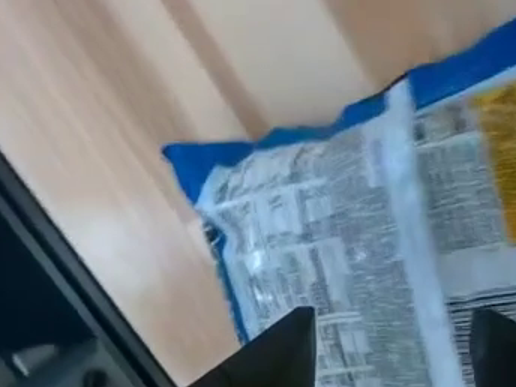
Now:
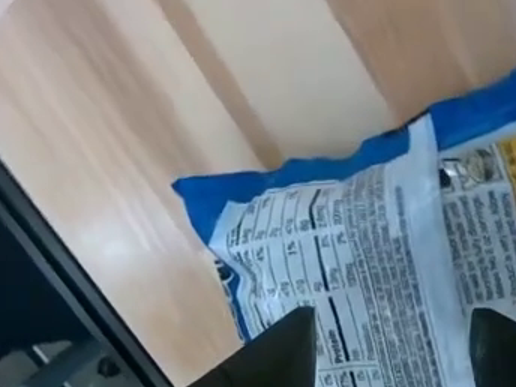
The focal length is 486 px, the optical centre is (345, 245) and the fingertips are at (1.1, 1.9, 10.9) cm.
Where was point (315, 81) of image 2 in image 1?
[299, 53]
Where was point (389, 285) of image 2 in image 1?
[368, 235]
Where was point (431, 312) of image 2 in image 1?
[408, 260]
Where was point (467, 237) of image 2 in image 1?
[441, 186]
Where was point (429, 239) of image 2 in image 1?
[405, 189]
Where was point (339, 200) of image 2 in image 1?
[321, 155]
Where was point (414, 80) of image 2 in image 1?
[392, 50]
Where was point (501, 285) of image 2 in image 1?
[475, 233]
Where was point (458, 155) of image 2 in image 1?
[432, 111]
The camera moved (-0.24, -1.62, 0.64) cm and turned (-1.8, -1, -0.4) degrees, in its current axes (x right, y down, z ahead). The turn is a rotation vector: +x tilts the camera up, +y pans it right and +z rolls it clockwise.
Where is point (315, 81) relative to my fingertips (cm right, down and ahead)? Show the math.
Match in image 1: (299, 53)
Lens distortion: small
Without the rotation = (299, 53) rotated by (1.8, 1, 0.4) degrees = (308, 35)
Parallax in y = 35 - 81 = -46 px
Pixels from centre = 35 - 245 = -210 px
Depth = (focal length * move down - pixels from centre * move ahead) / parallax = (486 * (-1.62) - (-210) * 0.64) / (-46) = (-787.32 - (-134.4)) / (-46) = -652.92 / (-46) = 14.2 cm
Right of the camera = (x - centre x) * depth / focal length = (315 - 345) * 14.2 / 486 = -0.9 cm
Down from the camera = (y - centre y) * depth / focal length = (81 - 245) * 14.2 / 486 = -4.8 cm
Offset = (right, down, depth) - fingertips = (-0.9, -4.8, 14.2) - (1.1, 1.9, 10.9) = (-2.0, -6.7, 3.3) cm
Is that point where the fingertips would close? no
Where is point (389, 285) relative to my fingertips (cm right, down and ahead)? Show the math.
Match in image 1: (368, 235)
Lens distortion: small
Without the rotation = (368, 235) rotated by (1.8, 1, 0.4) degrees = (377, 220)
Parallax in y = 220 - 285 = -65 px
Pixels from centre = 220 - 245 = -25 px
Depth = (focal length * move down - pixels from centre * move ahead) / parallax = (486 * (-1.62) - (-25) * 0.64) / (-65) = (-787.32 - (-16)) / (-65) = -771.32 / (-65) = 11.9 cm
Right of the camera = (x - centre x) * depth / focal length = (389 - 345) * 11.9 / 486 = 1.1 cm
Down from the camera = (y - centre y) * depth / focal length = (285 - 245) * 11.9 / 486 = 1.0 cm
Offset = (right, down, depth) - fingertips = (1.1, 1.0, 11.9) - (1.1, 1.9, 10.9) = (0.0, -0.9, 1.0) cm
Is that point where the fingertips would close? maybe
